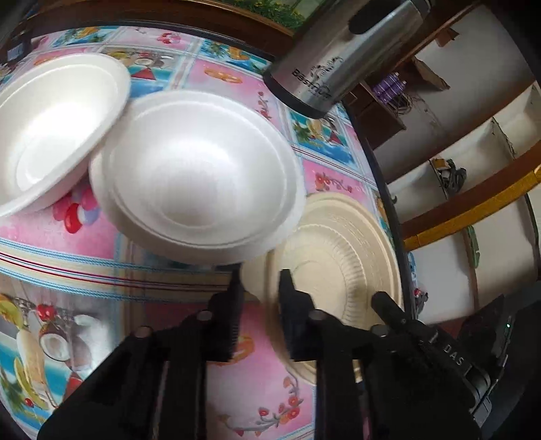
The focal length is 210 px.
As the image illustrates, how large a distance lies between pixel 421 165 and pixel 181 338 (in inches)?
48.86

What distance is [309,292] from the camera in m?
0.155

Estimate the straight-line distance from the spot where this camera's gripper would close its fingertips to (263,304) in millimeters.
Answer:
30

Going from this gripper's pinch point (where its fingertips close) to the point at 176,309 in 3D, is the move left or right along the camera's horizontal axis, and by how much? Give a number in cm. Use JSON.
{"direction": "left", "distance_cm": 5.1}

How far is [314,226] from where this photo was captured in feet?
0.543

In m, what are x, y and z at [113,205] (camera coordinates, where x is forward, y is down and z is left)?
(0.073, -0.007, 0.063)

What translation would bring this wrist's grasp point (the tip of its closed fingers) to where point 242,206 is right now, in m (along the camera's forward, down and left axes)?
(0.016, -0.045, 0.012)

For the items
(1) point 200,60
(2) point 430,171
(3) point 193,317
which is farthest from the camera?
(2) point 430,171

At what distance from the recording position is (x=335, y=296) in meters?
0.166

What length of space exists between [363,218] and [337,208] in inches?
1.09

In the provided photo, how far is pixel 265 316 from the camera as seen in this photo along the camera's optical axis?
9.9 cm

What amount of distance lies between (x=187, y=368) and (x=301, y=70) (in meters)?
0.310

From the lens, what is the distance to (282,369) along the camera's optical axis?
0.128 m

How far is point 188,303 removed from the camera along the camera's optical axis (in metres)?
0.117

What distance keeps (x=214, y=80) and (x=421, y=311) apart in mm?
1430

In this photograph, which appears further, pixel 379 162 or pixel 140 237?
pixel 379 162

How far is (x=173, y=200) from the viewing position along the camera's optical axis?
128 millimetres

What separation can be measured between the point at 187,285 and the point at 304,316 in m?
0.077

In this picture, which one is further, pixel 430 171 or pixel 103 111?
pixel 430 171

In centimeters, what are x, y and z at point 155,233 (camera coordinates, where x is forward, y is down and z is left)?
(8.0, 0.5, 4.4)

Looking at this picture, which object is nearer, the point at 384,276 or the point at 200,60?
the point at 384,276

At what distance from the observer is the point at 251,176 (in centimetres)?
15.3

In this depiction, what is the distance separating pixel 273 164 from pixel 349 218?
0.081m

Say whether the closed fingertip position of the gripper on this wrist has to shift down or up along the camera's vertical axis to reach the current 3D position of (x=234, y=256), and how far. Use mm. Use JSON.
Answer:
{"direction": "up", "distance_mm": 19}

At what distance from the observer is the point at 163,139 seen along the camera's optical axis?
125 mm

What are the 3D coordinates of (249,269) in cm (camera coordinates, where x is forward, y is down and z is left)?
(10.6, 2.5, 0.5)

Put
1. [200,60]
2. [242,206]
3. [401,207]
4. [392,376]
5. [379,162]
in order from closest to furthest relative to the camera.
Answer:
1. [392,376]
2. [242,206]
3. [200,60]
4. [401,207]
5. [379,162]
